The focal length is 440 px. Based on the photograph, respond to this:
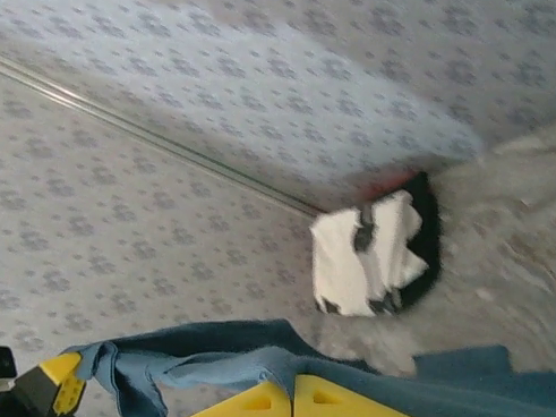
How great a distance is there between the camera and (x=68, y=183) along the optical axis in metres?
0.89

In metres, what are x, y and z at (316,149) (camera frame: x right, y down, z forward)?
(0.076, -0.116, 0.878)

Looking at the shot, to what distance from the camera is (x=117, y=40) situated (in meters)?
0.74

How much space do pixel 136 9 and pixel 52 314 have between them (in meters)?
0.55

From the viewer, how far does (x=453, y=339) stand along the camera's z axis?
0.63 m

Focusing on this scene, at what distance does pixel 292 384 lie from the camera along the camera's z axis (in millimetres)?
85

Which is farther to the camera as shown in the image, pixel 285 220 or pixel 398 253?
pixel 285 220

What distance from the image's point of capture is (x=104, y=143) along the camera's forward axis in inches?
36.94

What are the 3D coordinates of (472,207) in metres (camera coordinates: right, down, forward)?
(0.316, -0.001, 0.710)

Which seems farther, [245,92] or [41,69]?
[41,69]

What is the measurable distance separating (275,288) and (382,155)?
392 mm

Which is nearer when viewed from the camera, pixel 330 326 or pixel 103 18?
pixel 103 18

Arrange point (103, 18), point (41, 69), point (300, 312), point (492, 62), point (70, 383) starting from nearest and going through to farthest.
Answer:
point (70, 383) < point (492, 62) < point (103, 18) < point (41, 69) < point (300, 312)

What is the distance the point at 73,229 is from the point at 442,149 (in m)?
0.71

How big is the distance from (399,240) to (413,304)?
0.363ft

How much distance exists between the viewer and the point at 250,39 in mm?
656

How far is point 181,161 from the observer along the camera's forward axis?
3.282 feet

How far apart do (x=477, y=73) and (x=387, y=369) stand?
482 mm

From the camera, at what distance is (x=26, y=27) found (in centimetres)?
76.6

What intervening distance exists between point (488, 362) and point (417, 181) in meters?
0.34

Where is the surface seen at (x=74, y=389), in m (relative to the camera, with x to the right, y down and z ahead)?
(-0.228, 0.202, 0.486)

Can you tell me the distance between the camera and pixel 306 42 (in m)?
0.63

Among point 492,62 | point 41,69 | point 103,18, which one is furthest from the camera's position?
point 41,69
